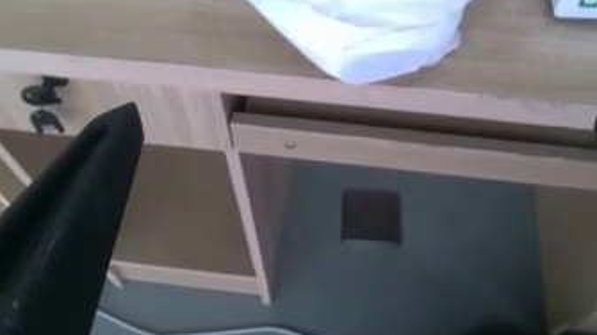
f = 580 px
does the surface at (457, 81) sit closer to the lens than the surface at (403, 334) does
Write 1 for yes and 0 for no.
1
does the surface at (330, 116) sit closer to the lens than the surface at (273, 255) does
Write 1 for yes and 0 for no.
1
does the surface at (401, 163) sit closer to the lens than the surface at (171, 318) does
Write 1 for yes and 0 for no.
1
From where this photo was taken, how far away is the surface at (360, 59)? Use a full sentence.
The surface at (360, 59) appears at a camera distance of 0.407 m.
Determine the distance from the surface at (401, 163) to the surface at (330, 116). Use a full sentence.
The surface at (401, 163) and the surface at (330, 116) are 0.082 m apart.
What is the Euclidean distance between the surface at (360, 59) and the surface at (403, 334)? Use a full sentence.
In the real scene, the surface at (360, 59) and the surface at (403, 334) are separated by 0.731 m, point to point.
